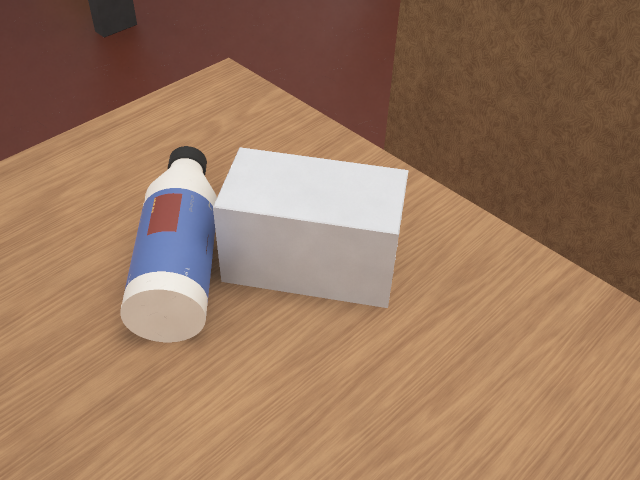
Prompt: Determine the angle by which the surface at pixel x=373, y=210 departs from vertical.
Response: 90 degrees.

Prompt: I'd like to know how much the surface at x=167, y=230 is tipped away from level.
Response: 1 degree.

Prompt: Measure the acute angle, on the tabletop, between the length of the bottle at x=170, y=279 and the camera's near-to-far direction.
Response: 3 degrees.

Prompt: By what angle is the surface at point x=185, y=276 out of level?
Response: 35 degrees.

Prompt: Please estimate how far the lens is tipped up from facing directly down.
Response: 45 degrees.

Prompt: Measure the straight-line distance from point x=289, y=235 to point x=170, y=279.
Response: 8cm.

